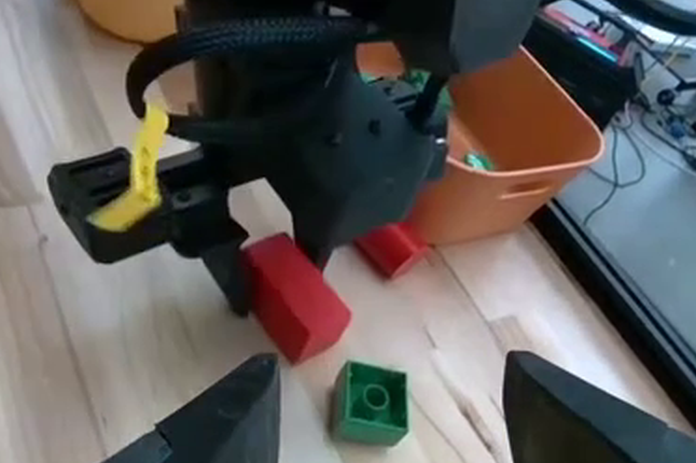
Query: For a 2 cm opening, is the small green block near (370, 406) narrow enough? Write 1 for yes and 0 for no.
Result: 0
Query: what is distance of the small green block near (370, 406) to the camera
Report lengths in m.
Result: The camera is 0.285 m from the small green block near (370, 406).
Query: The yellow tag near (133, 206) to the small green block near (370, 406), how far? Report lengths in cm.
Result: Somewhere around 14.1 cm.
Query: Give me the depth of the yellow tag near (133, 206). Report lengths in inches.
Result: 8.7 in or so.
